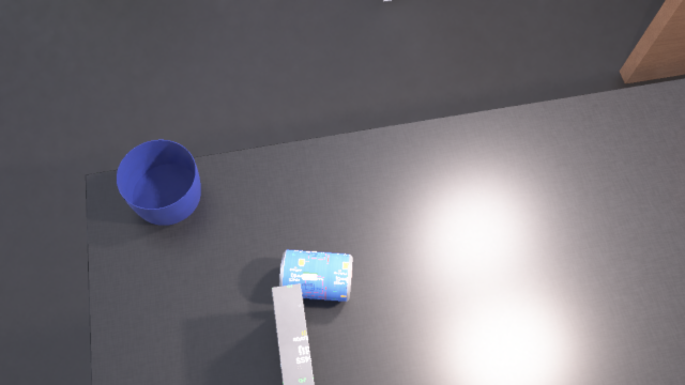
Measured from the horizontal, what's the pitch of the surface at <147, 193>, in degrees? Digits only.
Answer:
0
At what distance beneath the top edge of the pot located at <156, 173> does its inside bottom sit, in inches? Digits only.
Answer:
2.9
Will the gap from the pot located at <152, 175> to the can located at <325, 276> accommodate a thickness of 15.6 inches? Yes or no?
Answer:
No.
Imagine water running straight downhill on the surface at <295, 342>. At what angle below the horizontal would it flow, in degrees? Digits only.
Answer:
0
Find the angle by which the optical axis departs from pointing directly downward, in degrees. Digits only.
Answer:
26
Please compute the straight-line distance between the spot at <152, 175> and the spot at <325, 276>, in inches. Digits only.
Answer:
14.8
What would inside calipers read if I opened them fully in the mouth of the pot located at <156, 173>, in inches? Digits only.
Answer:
5.0
